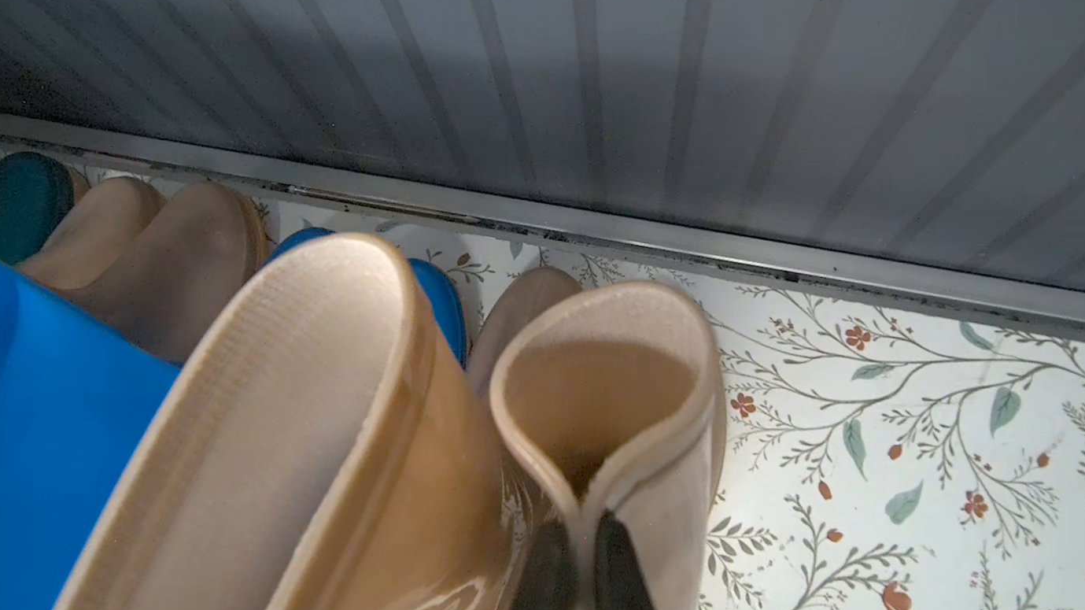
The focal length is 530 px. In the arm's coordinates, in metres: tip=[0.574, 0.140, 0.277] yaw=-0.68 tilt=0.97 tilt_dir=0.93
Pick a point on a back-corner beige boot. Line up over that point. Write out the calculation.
Back-corner beige boot: at (294, 577)
Spot straight below the gripper: (613, 561)
Gap right in the image ≈ -0.048 m
Gap up in the image ≈ -0.004 m
Image right, in the arm's axes = (cos(yaw), sin(yaw)) = (cos(-0.68), sin(-0.68)) = (0.778, -0.629)
Image up, in the arm's axes = (-sin(yaw), cos(yaw)) = (0.629, 0.778)
Move = gap right * image right + gap up * image up = -0.048 * (0.778, -0.629) + (-0.004) * (0.629, 0.778) = (-0.040, 0.027) m
Goal = tip + move = (0.574, 0.140) + (-0.040, 0.027) = (0.534, 0.167) m
Distance to move = sqrt((-0.040)^2 + 0.027^2) = 0.048 m
Lined up before the move (within 0.02 m)? 0.048 >= 0.02, so no
